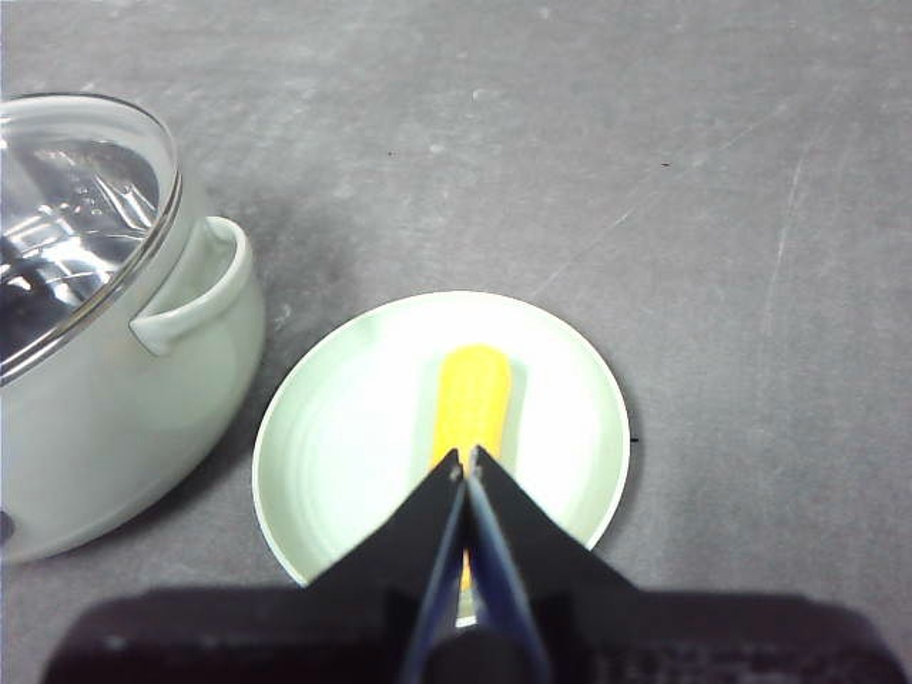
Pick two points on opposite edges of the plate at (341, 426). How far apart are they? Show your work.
Real size ≈ 20.0 cm
Opposite edges: (254, 451), (624, 407)
Apparent size = √((624 − 254)² + (451 − 407)²) = 373 px
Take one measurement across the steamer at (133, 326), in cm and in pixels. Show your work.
Real size ≈ 22.5 cm
Opposite edges: (133, 104), (133, 517)
Apparent size = 517 − 104 = 413 px
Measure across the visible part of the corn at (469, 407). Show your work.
Real size ≈ 3.7 cm
Opposite edges: (437, 404), (505, 412)
Apparent size = √((505 − 437)² + (412 − 404)²) = 68 px
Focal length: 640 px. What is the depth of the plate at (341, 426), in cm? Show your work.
Distance from the camera = focal length × real size / apparent size = 640 × 20.0 / 373 = 34.3 cm
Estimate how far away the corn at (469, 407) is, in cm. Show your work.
Distance from the camera = focal length × real size / apparent size = 640 × 3.7 / 68 = 34.8 cm
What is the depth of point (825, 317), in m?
0.391
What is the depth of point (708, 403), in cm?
36.4
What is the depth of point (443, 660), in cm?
7.5
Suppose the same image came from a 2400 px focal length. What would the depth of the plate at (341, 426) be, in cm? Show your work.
Distance from the camera = focal length × real size / apparent size = 2400 × 20.0 / 373 = 128.7 cm
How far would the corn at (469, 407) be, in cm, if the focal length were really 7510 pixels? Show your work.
Distance from the camera = focal length × real size / apparent size = 7510 × 3.7 / 68 = 408.6 cm
